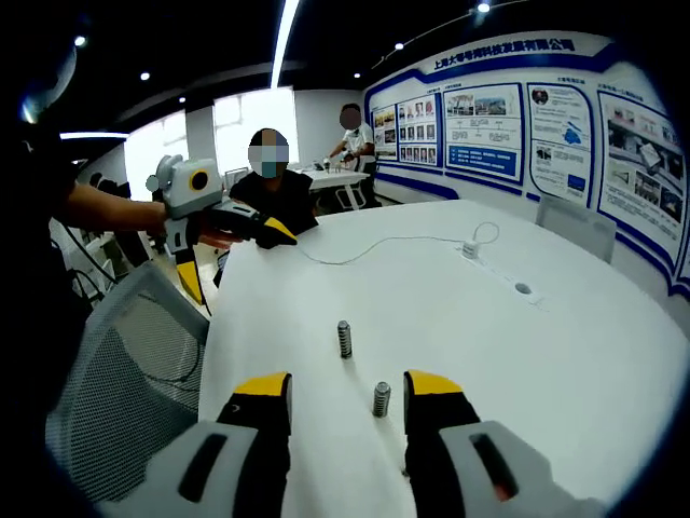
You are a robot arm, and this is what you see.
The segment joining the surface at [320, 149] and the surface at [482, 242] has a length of 441.7 centimetres.
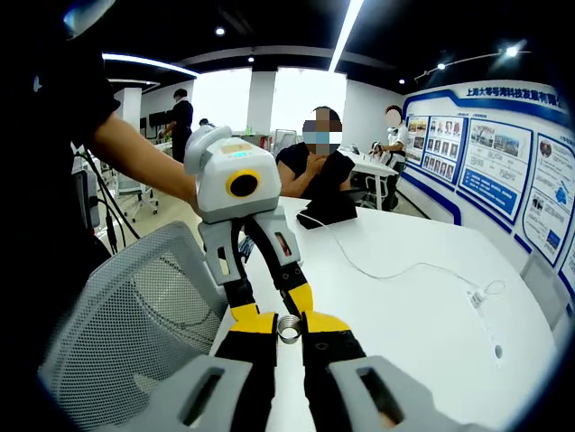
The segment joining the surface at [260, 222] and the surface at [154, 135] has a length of 551.4 centimetres.
